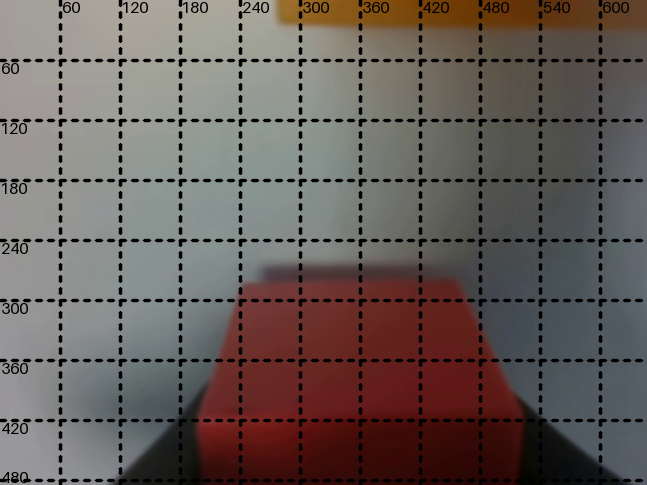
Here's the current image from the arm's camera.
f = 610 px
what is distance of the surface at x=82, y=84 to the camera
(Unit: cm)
11.3
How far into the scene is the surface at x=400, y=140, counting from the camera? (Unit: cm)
11.8
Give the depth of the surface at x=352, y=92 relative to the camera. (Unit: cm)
11.4
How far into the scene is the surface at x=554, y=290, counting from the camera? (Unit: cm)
13.2
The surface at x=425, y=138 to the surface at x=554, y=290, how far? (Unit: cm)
4.5
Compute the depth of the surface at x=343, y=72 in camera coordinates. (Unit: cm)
11.3
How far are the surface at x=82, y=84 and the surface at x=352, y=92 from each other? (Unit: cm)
5.0
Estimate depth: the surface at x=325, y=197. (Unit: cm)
12.2
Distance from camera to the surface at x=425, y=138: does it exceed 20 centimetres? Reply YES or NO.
NO.
